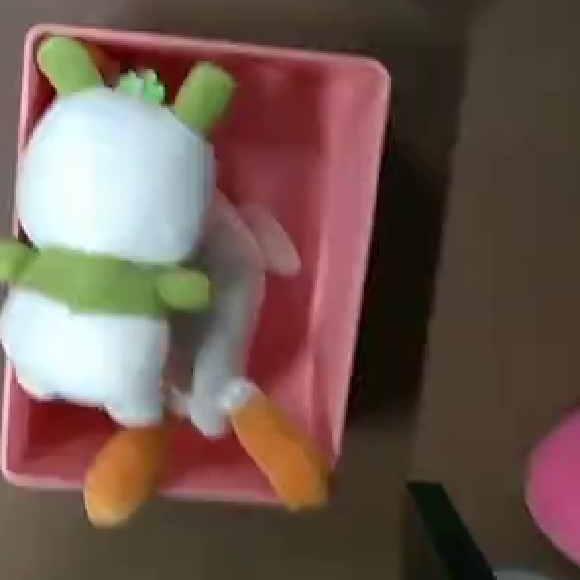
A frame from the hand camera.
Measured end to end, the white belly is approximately 105 millimeters.
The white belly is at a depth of 470 millimeters.
